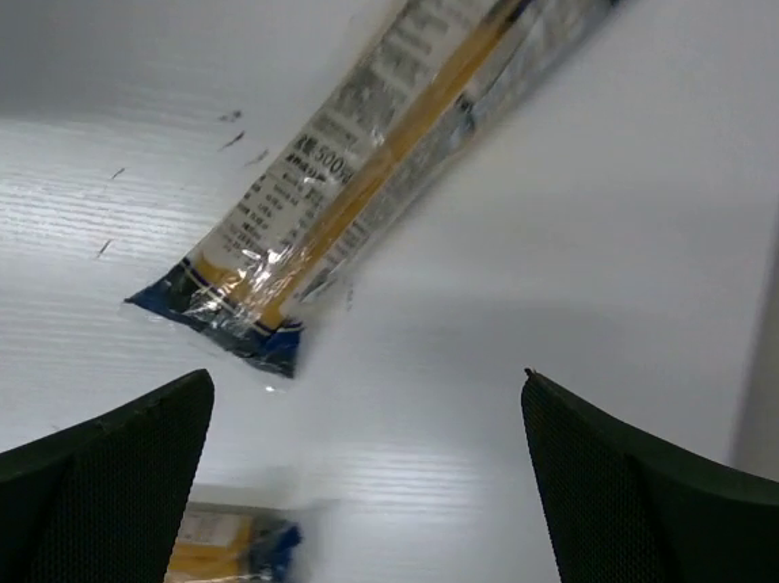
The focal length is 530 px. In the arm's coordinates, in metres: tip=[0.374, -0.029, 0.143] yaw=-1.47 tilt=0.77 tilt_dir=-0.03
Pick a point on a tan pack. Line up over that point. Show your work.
Tan pack: pixel (388, 157)
Going straight down, the gripper lands at: (344, 326)
Error right in the picture ≈ 0.018 m
Error up in the picture ≈ 0.080 m
Picture right, in the arm's axes = (cos(yaw), sin(yaw)) = (cos(-1.47), sin(-1.47)) = (0.101, -0.995)
Picture up, in the arm's axes = (-sin(yaw), cos(yaw)) = (0.995, 0.101)
Move = error right × picture right + error up × picture up = 0.018 × (0.101, -0.995) + 0.080 × (0.995, 0.101) = (0.081, -0.010) m
Target = tip + move = (0.374, -0.029) + (0.081, -0.010) = (0.455, -0.039) m
Length of the move = √(0.081² + (-0.010)²) = 0.082 m
Lined up already (within 0.02 m)? 0.082 ≥ 0.02, so no
